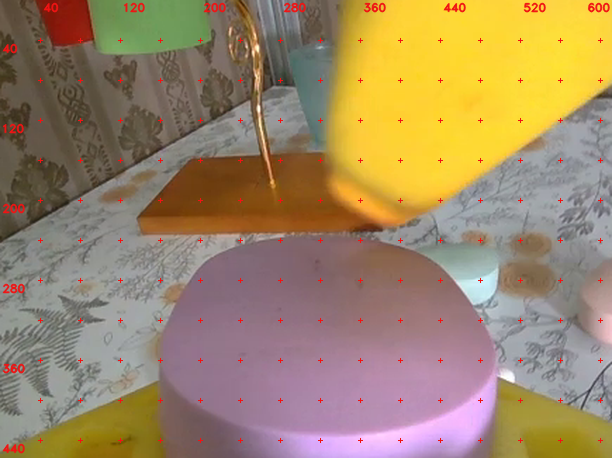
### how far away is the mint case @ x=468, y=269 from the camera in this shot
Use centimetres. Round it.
33 cm

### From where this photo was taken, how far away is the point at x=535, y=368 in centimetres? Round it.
29 cm

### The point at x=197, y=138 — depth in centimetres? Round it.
68 cm

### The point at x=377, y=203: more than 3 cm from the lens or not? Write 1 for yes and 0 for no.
1

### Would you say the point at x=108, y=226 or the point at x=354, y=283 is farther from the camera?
the point at x=108, y=226

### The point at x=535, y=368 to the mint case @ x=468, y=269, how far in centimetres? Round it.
7 cm

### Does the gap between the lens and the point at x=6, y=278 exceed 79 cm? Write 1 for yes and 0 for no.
0

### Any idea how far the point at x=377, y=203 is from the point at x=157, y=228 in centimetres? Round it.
44 cm

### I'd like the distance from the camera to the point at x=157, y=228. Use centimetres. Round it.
48 cm

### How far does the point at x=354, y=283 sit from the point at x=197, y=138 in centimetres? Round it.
63 cm

